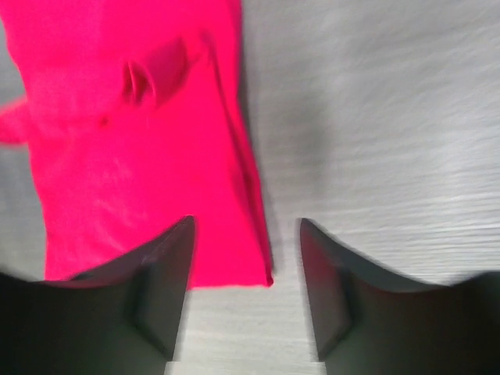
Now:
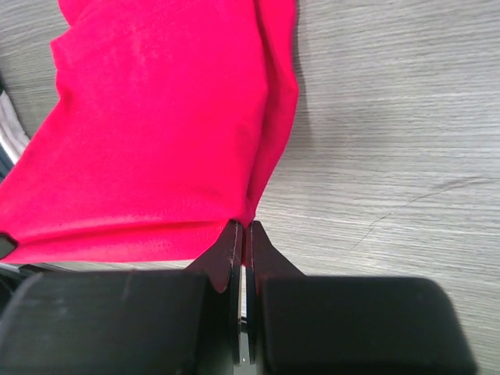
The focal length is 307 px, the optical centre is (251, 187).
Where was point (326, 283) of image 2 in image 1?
on the gripper
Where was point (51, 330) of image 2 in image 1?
on the gripper
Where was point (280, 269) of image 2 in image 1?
on the gripper
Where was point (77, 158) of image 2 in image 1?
out of view
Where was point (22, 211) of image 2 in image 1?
out of view
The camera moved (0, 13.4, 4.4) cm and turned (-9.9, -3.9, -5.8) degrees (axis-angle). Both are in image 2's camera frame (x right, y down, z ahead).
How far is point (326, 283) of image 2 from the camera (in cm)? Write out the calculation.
Match in image 1: it moves with the camera, so can't triangulate
Depth ≈ 3.4 cm
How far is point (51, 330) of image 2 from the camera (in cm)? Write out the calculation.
Match in image 1: it moves with the camera, so can't triangulate
Depth ≈ 3.1 cm
